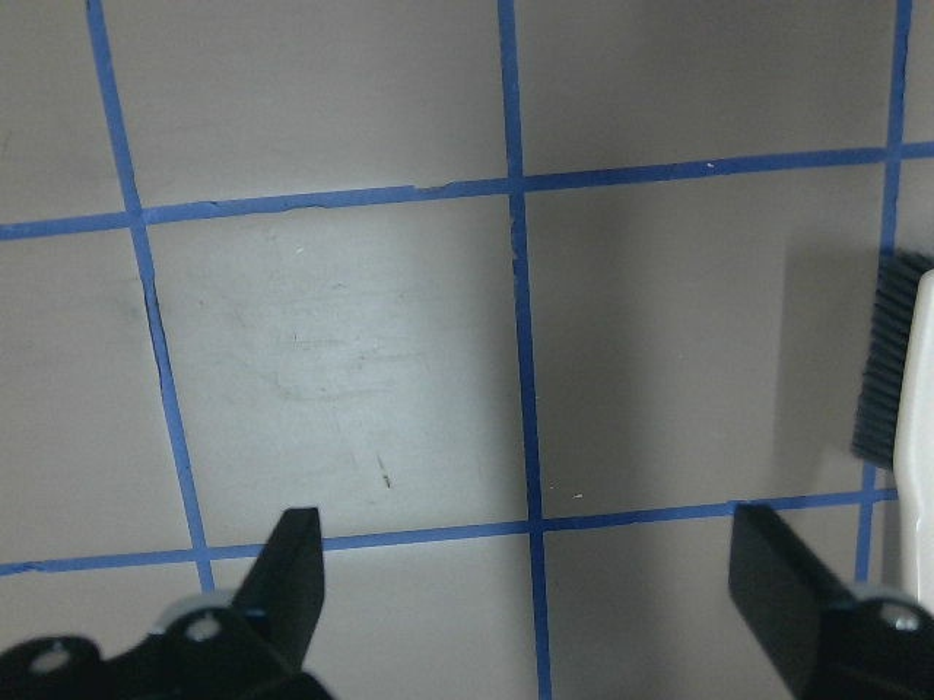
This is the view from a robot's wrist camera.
<question>Tell me the sideways distance I'd have to cover to line up with the brush. Measure in centimetres. Answer in a sentence.</question>
<answer>Relative to the jaws, the side-to-side position of the brush is 27.1 centimeters to the right.</answer>
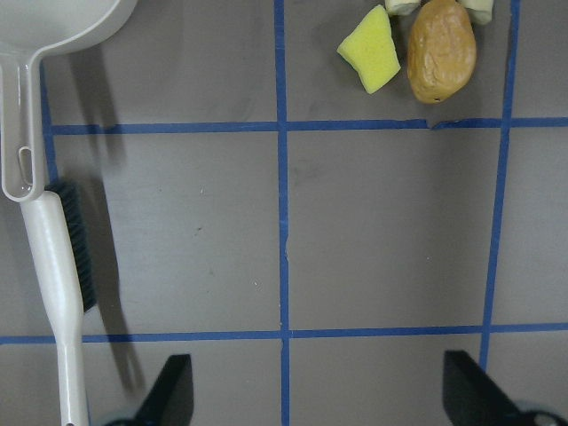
<question>Tell me the sideways distance I'd have to cover to line up with the dustpan handle at [22, 153]. Measure in centimetres. Answer in a sentence.</question>
<answer>Relative to the jaws, the side-to-side position of the dustpan handle at [22, 153] is 24.1 centimeters to the left.</answer>
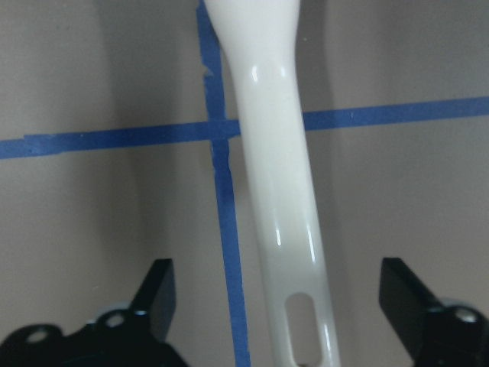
<question>Tell me the sideways distance I'd have to cover to line up with the white brush handle. Measure in centimetres. Answer in a sentence.</question>
<answer>Relative to the jaws, the side-to-side position of the white brush handle is 0.9 centimeters to the left.</answer>
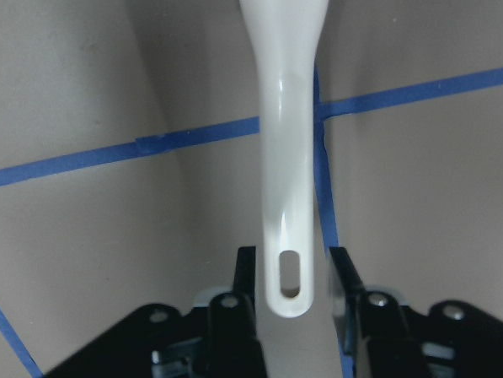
<question>Tell me the sideways distance I'd have to cover to line up with the white brush handle. Measure in centimetres. Answer in a sentence.</question>
<answer>Relative to the jaws, the side-to-side position of the white brush handle is 0.5 centimeters to the left.</answer>
